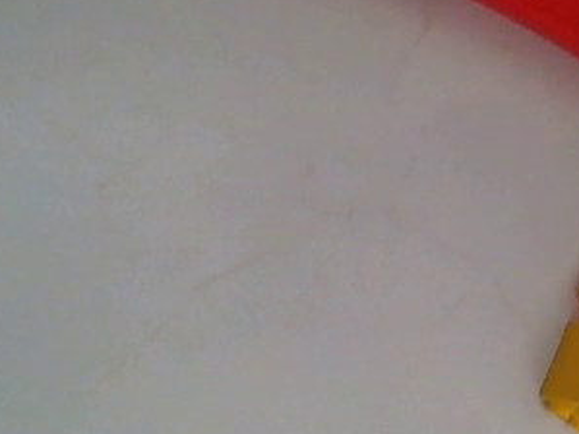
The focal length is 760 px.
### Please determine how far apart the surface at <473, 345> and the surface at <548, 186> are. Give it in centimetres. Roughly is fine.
8 centimetres

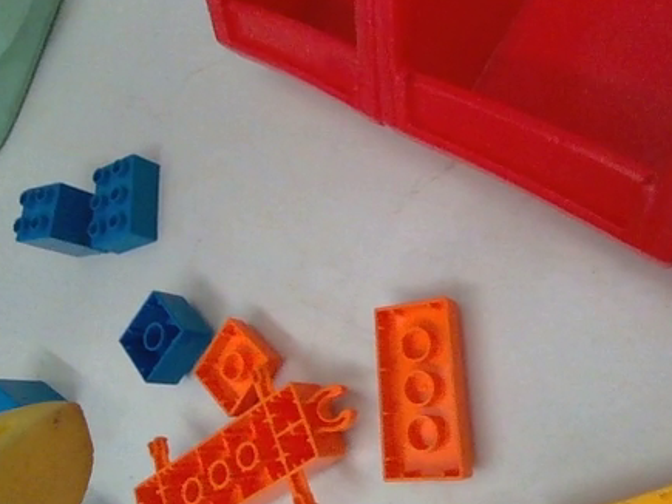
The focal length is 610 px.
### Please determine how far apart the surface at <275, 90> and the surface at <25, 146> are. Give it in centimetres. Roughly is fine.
23 centimetres

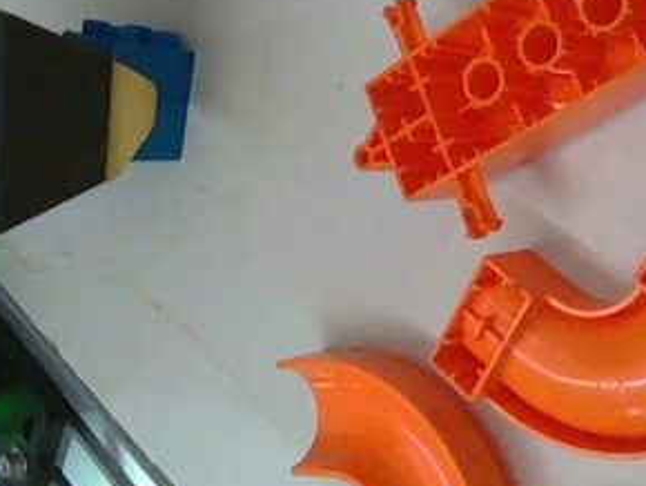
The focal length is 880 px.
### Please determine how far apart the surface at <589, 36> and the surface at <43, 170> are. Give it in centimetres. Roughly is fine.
15 centimetres

